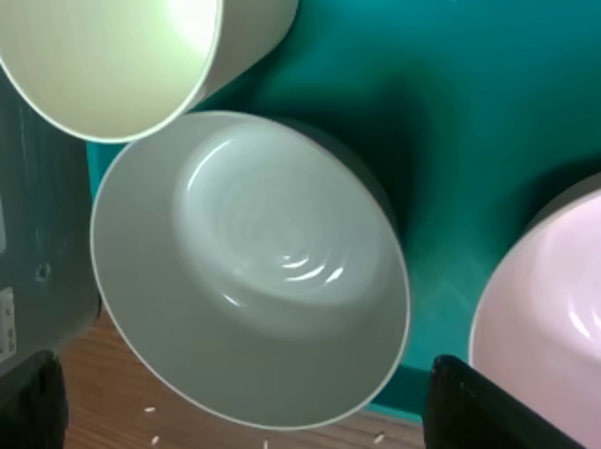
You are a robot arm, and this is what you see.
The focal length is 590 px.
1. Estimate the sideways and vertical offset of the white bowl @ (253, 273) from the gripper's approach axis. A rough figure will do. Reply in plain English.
Aligning the claw with the white bowl @ (253, 273) in the gripper's own frame takes 4 mm to the right and 73 mm down.
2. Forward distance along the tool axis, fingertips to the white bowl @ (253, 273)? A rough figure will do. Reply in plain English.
The approach depth from the fingertips to the white bowl @ (253, 273) is about 138 mm.
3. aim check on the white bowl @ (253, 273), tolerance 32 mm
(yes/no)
no
